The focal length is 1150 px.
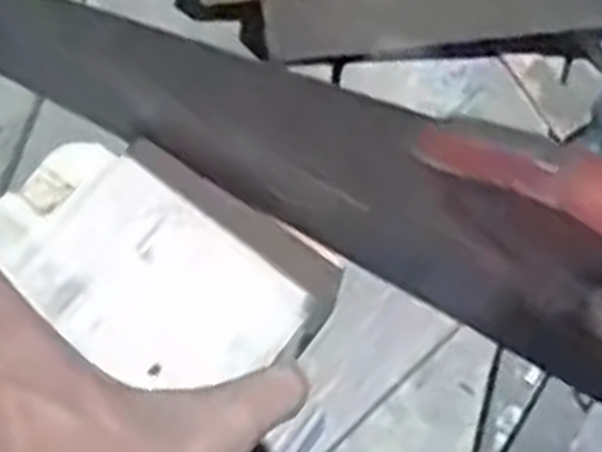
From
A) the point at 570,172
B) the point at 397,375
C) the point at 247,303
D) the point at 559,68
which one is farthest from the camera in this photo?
the point at 559,68

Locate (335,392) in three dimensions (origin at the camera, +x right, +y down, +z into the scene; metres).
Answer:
(0.021, 0.099, 0.680)

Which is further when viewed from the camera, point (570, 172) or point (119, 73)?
point (119, 73)

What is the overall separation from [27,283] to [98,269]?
2.7 centimetres

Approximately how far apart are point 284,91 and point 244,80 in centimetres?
1.9

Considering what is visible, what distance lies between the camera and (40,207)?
469mm

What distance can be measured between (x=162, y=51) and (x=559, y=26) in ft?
1.457

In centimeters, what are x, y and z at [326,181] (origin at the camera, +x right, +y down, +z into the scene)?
(0.9, -1.6, 40.8)

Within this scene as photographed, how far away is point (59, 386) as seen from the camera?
1.277ft

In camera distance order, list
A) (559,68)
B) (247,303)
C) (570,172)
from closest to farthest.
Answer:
(570,172) → (247,303) → (559,68)

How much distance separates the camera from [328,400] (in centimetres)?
67.9

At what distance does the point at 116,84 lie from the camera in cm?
46.1

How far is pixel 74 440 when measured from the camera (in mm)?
376

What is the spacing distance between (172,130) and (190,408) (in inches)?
4.77

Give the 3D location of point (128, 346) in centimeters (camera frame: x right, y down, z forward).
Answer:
(-6.5, 4.5, 43.3)

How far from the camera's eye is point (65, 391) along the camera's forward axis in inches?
15.31

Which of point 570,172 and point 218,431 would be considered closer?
point 570,172

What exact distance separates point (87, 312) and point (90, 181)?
62 millimetres

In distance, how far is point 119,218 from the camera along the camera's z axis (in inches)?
18.19

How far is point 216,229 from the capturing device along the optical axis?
1.504 feet

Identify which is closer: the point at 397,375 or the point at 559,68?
the point at 397,375

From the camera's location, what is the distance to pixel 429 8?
0.766 m

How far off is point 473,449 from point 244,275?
298mm
